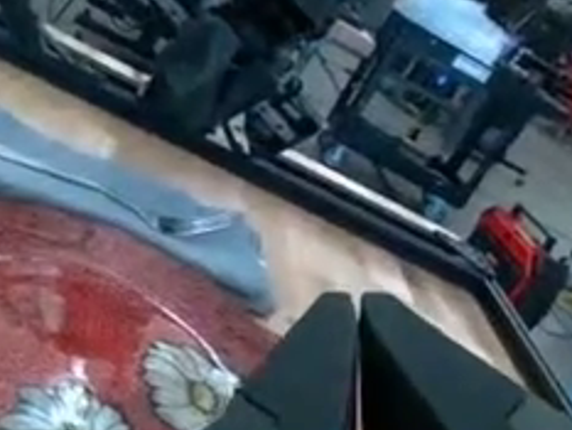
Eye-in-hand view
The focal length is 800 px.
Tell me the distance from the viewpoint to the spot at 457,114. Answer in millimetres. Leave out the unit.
2841
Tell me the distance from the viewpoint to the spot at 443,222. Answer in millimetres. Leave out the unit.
2771
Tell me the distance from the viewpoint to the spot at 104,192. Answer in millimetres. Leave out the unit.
537
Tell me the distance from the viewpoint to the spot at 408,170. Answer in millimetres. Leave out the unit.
2837
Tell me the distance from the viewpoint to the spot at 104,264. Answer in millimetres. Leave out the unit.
420
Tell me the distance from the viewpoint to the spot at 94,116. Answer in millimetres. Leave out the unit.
672
